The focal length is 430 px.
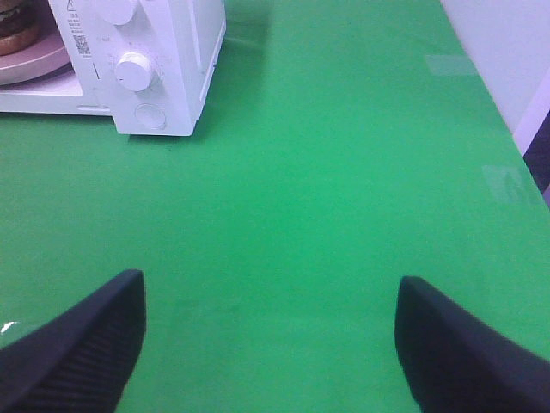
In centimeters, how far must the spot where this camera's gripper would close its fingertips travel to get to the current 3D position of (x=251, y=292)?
28.6

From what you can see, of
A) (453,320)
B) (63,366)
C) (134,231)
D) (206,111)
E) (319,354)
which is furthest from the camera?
(206,111)

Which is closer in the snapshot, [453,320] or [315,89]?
[453,320]

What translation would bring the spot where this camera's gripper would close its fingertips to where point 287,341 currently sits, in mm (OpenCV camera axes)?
(10, 96, 247)

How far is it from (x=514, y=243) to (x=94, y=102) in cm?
47.5

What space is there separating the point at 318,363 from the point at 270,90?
387mm

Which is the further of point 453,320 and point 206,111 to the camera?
point 206,111

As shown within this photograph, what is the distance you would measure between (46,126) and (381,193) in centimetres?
42.9

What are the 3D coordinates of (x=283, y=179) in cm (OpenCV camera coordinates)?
(0.9, -1.3, 49.5)

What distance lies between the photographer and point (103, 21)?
1.374 feet

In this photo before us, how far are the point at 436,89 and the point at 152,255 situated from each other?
450mm

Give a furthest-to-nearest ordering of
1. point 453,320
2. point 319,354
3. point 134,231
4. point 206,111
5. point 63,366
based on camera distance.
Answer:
point 206,111, point 134,231, point 319,354, point 453,320, point 63,366

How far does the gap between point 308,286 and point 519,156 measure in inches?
12.61

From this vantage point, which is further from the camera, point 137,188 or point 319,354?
point 137,188

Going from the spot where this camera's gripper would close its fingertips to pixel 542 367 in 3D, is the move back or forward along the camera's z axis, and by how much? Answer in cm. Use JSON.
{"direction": "back", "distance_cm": 4.2}

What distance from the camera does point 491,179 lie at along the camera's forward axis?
49.8 centimetres

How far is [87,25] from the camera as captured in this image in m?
0.424

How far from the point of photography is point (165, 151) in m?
0.528

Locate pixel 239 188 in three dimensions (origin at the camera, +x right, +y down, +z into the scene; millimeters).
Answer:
(-40, -2, 486)

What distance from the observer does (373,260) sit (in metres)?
0.423

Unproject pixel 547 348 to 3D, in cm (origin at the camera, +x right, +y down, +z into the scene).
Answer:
(22.9, 13.2, 36.4)

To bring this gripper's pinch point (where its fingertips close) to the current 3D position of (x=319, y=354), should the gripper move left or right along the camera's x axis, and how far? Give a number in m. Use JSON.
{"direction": "right", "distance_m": 0.037}

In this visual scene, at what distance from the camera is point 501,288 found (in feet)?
1.321

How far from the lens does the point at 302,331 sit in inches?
14.69

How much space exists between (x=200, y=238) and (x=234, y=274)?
5.5cm

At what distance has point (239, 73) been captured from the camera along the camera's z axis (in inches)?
25.30

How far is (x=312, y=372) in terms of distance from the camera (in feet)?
1.149
